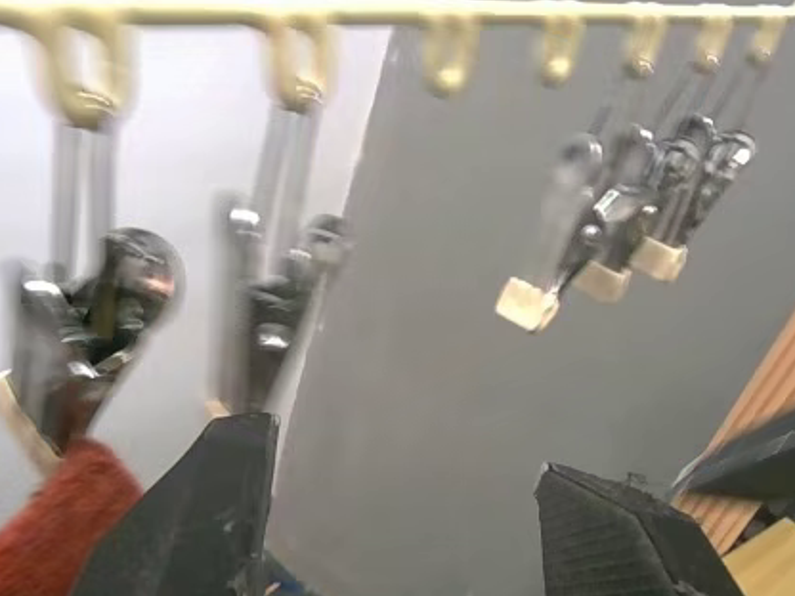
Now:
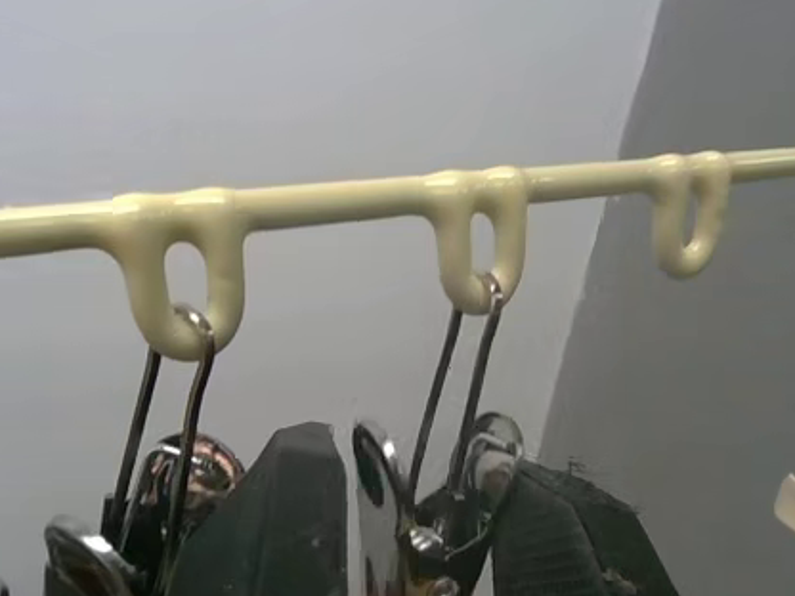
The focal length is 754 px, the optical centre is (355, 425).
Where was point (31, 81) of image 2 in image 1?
out of view
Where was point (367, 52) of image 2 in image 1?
out of view
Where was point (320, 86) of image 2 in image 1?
out of view
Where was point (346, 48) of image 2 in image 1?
out of view
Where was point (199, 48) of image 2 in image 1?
out of view
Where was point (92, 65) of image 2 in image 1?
out of view
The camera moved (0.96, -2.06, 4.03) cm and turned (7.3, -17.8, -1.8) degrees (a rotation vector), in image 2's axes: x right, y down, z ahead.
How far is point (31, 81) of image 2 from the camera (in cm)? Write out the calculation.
Same point in image 1: out of view, so can't triangulate
Depth ~ 54.9 cm
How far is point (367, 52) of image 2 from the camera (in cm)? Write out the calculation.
Same point in image 1: out of view, so can't triangulate
Depth ~ 63.4 cm
